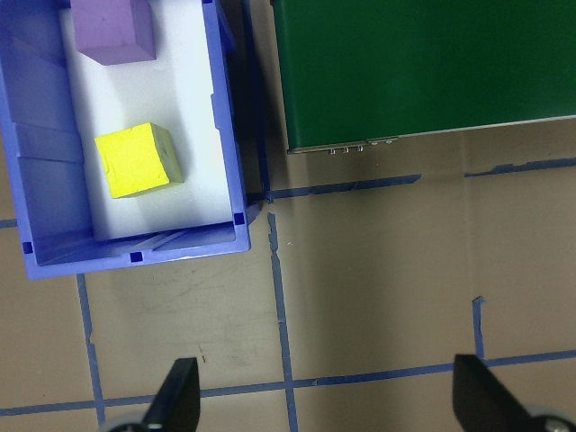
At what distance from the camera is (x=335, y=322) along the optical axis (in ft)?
1.668

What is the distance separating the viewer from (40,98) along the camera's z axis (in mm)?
401

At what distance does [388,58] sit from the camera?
1.351 ft

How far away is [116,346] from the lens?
0.516 metres

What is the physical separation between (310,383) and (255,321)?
0.342 feet

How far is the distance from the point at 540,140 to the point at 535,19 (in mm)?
141

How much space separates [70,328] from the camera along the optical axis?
515 mm

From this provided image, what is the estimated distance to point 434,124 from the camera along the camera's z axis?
0.416 m

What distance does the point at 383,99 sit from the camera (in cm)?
41.5

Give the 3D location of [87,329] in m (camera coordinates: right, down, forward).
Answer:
(-0.252, 0.141, 0.515)

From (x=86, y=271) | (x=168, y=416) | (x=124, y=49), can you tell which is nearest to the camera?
(x=168, y=416)

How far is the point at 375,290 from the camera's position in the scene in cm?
50.4

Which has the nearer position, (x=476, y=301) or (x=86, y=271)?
(x=86, y=271)

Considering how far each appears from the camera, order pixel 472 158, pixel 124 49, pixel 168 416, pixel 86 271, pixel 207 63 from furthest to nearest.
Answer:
pixel 472 158
pixel 207 63
pixel 124 49
pixel 86 271
pixel 168 416

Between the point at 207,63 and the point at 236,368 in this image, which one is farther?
the point at 236,368

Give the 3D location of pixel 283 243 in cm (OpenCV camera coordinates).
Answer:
(-0.9, 3.3, 50.1)

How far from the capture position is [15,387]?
1.717ft

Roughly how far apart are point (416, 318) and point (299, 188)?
212 mm

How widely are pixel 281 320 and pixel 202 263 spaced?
0.392ft

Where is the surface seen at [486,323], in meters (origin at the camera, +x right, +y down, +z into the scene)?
(0.237, 0.130, 0.505)

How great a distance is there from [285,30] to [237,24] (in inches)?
3.78

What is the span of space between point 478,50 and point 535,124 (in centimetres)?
13.5

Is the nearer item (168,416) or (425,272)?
(168,416)
